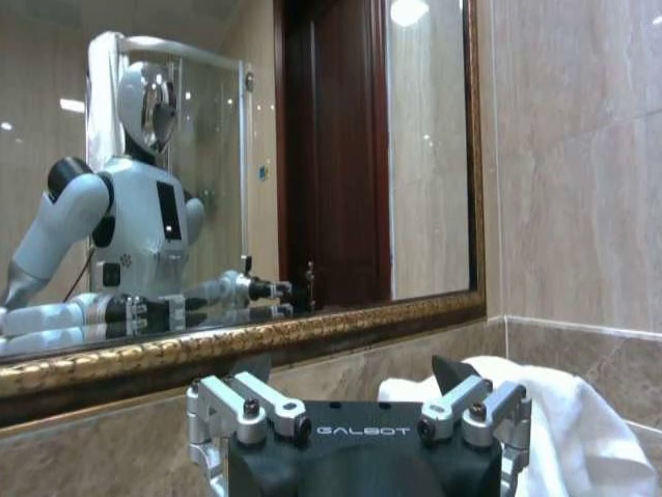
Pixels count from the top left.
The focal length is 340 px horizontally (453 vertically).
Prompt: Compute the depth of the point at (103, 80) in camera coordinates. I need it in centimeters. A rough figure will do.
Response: About 171 cm from the camera.

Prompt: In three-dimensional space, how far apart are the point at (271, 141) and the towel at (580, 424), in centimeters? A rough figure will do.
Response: They're about 157 cm apart.

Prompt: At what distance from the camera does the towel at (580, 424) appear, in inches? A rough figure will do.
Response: 15 in.

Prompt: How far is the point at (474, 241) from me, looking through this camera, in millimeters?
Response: About 693 mm.

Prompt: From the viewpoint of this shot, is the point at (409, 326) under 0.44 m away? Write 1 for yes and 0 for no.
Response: 0

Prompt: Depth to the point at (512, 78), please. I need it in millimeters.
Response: That's 769 mm.

